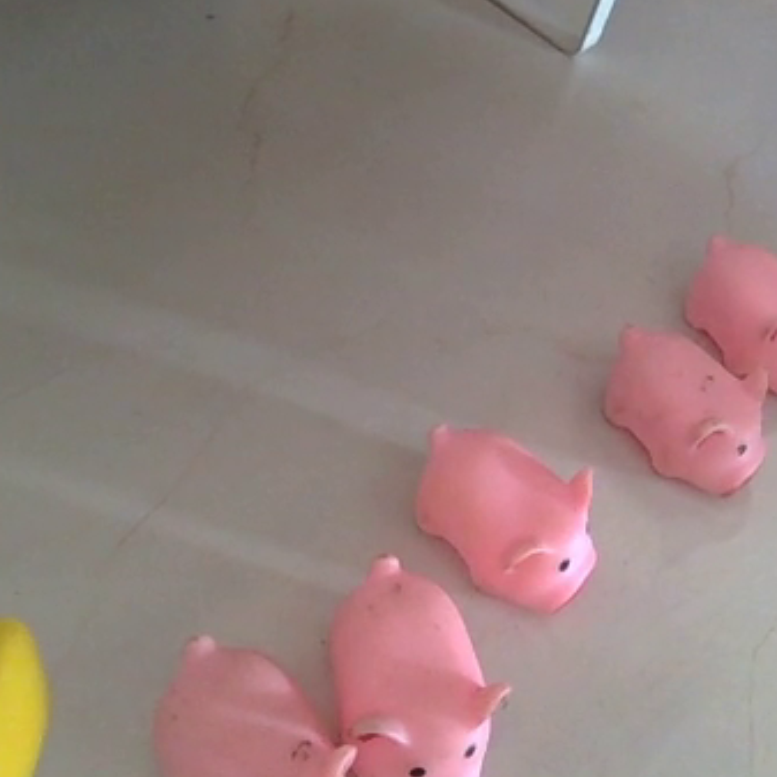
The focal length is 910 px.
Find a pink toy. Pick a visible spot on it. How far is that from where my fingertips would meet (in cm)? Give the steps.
Where the fingertips would meet: at (461, 663), depth: about 9.4 cm
Pink toy: at (252, 766), depth: about 16.3 cm
Ahead = object depth - fingertip depth = 16.3 - 9.4 = 6.9 cm
Right of the fingertips: about -3.7 cm
Down from the fingertips: about 4.5 cm
Straight-line distance = sqrt(ahead^2 + right^2 + down^2) = sqrt(6.9^2 + (-3.7)^2 + 4.5^2) = 9.0 cm
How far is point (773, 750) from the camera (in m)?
0.208
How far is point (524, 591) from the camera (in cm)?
20.4
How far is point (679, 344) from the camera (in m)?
0.242
